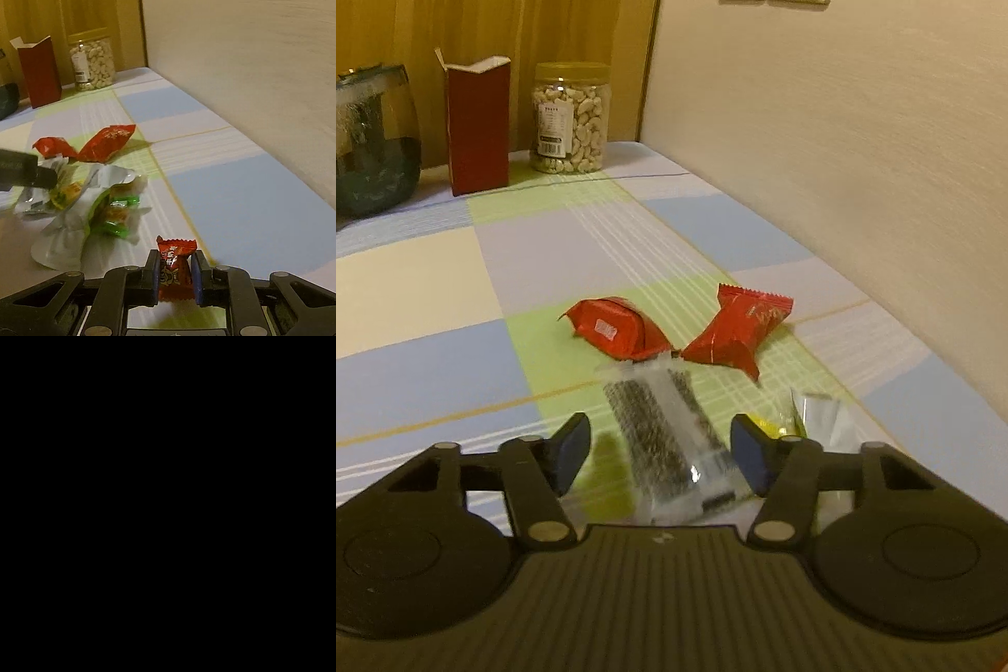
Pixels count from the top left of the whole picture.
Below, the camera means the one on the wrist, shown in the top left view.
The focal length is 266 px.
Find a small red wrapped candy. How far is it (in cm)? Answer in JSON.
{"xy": [176, 265], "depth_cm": 13.2}
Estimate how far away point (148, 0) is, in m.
0.516
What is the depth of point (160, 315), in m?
0.152
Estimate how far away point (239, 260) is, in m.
0.179
